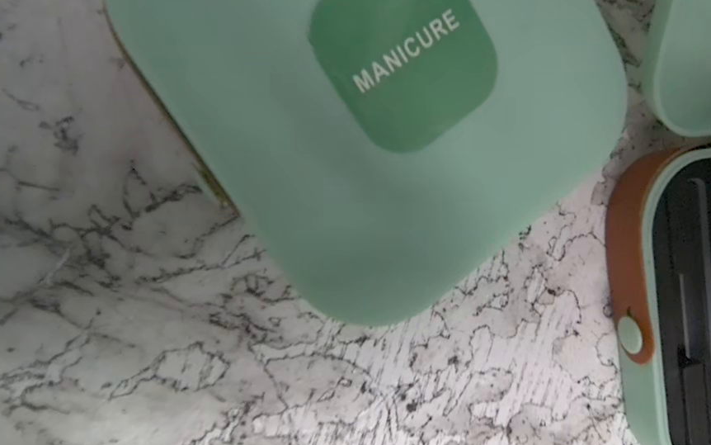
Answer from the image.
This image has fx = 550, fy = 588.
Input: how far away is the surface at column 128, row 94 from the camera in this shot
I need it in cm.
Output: roughly 14.9 centimetres
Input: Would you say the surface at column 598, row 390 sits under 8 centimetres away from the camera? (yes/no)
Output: no
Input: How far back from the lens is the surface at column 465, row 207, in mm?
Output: roughly 134 millimetres
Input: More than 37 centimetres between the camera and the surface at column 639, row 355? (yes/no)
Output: no
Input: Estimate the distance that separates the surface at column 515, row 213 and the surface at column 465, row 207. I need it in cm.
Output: roughly 1.4 centimetres
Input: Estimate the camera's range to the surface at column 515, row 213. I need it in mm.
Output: roughly 136 millimetres
